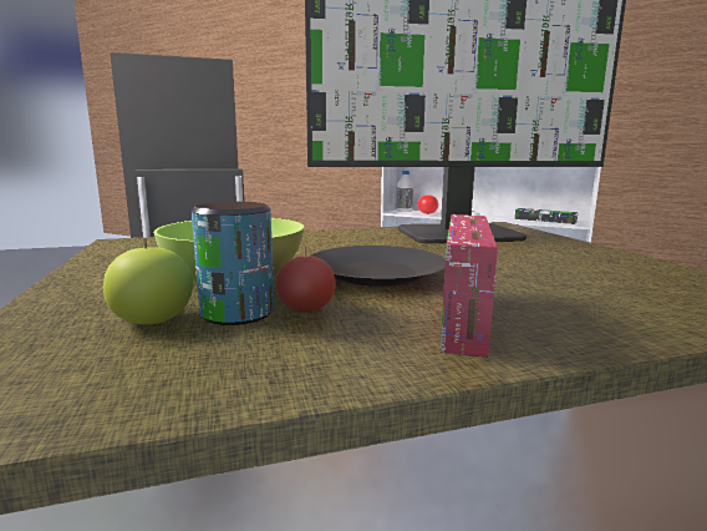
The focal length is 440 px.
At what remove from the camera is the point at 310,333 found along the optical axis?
40.0 centimetres

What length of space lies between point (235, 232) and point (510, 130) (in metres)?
0.661

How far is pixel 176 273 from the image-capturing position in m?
0.400

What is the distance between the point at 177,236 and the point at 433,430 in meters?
0.429

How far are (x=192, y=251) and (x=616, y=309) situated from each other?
1.498 ft

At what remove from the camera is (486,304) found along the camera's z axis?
345 mm

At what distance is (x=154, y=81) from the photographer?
175.0cm

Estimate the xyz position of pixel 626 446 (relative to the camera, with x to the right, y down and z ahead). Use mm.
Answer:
(883, 586, 1439)

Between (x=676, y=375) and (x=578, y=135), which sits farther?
(x=578, y=135)

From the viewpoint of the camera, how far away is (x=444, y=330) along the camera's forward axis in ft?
1.176

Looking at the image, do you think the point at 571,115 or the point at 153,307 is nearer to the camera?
the point at 153,307

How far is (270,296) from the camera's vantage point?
0.435 metres

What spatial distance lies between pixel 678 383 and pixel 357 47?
68.0 centimetres

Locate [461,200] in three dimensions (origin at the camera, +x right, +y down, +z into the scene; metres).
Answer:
(0.215, -0.131, 0.883)

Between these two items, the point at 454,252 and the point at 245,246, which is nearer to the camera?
the point at 454,252

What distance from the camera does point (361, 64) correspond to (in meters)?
0.778

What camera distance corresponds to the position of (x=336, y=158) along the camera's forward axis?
812 millimetres

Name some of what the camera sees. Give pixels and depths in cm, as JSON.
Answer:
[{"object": "plate", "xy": [380, 264], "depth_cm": 63.1}, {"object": "can", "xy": [233, 262], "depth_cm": 39.8}, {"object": "box", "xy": [468, 287], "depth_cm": 34.5}, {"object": "monitor", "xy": [461, 67], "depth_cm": 80.9}]
